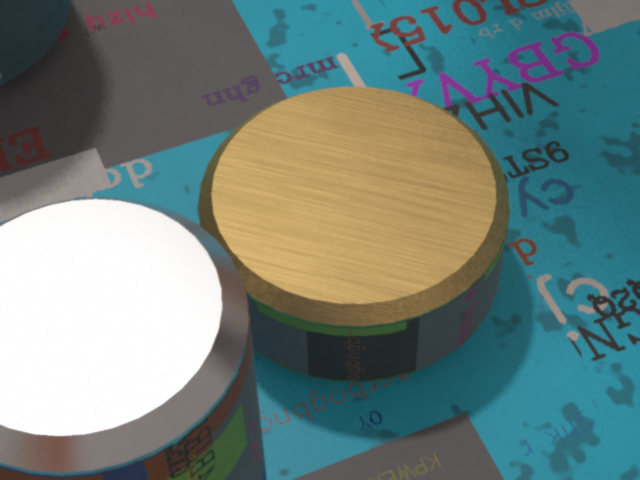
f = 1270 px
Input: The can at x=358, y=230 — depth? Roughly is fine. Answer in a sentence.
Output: The can at x=358, y=230 sits 336 millimetres from the camera.
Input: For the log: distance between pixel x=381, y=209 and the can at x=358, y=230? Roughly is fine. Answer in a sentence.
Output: Pixel x=381, y=209 and the can at x=358, y=230 sit about 9 millimetres from each other.
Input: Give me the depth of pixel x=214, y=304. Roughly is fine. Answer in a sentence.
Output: Along the camera's viewing axis, pixel x=214, y=304 is 201 millimetres out.
